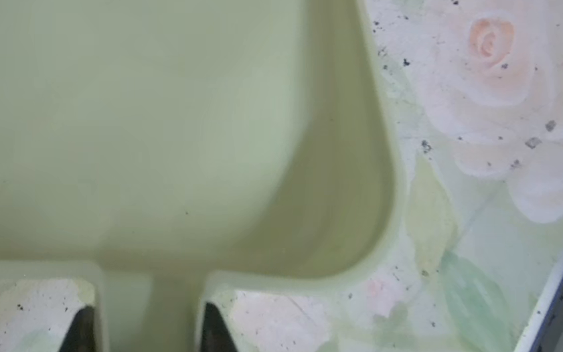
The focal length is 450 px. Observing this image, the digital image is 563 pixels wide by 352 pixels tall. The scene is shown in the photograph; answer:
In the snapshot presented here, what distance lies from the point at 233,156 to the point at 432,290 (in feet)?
0.519

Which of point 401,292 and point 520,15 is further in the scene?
point 520,15

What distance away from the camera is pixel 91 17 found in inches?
4.37

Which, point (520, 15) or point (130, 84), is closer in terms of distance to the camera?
point (130, 84)

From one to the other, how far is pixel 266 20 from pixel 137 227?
0.066 meters

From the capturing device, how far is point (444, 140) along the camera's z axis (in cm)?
26.1

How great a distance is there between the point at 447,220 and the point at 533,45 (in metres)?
0.109

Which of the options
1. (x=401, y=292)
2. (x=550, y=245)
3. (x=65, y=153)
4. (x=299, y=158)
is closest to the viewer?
(x=65, y=153)

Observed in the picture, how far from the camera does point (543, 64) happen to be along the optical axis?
11.40 inches

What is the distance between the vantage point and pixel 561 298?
0.923 feet

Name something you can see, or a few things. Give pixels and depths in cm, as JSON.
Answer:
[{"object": "pale green dustpan", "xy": [118, 80], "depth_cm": 11.3}]

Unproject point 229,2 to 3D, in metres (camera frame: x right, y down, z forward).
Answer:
(-0.014, -0.047, 0.127)

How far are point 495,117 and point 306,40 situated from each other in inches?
6.73

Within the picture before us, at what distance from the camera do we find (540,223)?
0.279m

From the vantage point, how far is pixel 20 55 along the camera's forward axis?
10.3 cm

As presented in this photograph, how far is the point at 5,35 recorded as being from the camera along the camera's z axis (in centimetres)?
10.1

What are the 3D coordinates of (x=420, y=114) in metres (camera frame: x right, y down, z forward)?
(0.066, -0.031, 0.257)

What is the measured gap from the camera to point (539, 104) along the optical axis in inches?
11.25
